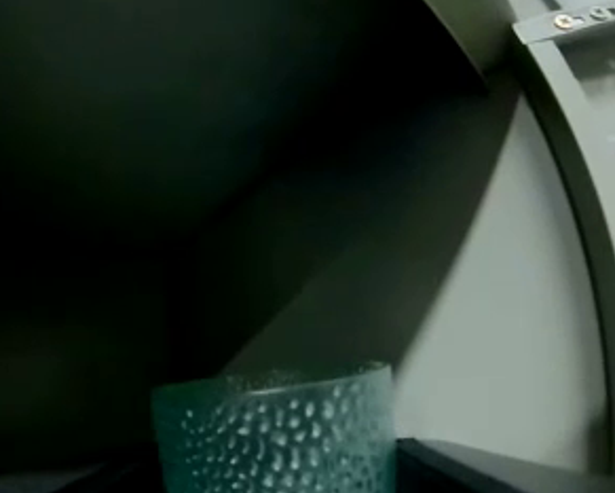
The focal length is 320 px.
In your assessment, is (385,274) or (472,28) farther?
(385,274)

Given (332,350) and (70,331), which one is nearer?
(332,350)

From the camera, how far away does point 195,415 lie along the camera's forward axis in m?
0.064

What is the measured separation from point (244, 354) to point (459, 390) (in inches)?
6.53

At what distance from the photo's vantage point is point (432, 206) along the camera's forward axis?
14.2cm

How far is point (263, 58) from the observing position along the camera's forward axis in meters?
0.141

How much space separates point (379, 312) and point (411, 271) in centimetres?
2.6

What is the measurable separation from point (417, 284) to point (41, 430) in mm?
367

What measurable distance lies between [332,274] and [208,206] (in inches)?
5.75

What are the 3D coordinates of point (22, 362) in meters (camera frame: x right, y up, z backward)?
(-0.285, -0.109, -0.233)

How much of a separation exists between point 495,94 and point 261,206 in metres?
0.170

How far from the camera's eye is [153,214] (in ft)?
0.867

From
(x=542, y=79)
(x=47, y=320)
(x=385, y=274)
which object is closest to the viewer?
(x=542, y=79)

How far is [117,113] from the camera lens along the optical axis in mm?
150

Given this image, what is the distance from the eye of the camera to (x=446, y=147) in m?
0.137

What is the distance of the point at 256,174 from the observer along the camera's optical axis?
242 mm

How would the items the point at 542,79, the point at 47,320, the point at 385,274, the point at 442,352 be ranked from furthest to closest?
the point at 47,320 → the point at 385,274 → the point at 442,352 → the point at 542,79

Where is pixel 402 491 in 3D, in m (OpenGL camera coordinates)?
(0.028, -0.067, -0.072)

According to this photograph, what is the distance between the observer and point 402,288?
0.483 ft

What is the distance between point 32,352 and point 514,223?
0.396 m

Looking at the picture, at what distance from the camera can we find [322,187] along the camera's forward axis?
194 mm

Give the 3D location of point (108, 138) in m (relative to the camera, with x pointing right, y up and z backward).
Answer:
(-0.114, 0.067, -0.165)

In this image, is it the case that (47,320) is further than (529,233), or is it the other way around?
(47,320)
